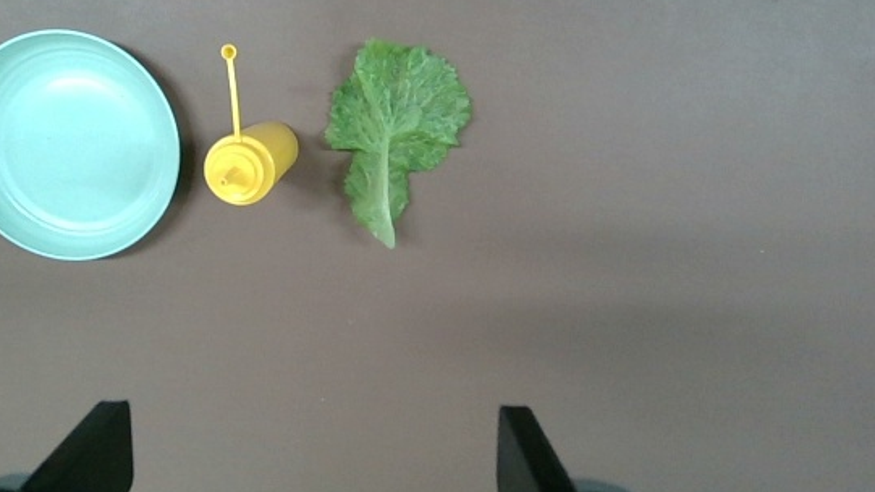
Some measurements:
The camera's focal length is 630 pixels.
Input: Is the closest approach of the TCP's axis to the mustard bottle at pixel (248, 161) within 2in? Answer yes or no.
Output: no
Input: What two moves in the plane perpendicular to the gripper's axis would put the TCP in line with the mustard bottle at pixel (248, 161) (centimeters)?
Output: left 6.0cm, up 5.1cm
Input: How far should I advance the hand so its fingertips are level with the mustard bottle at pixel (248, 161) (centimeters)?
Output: 25.0cm
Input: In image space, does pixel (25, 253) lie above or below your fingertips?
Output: above
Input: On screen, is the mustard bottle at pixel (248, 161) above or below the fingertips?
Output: above
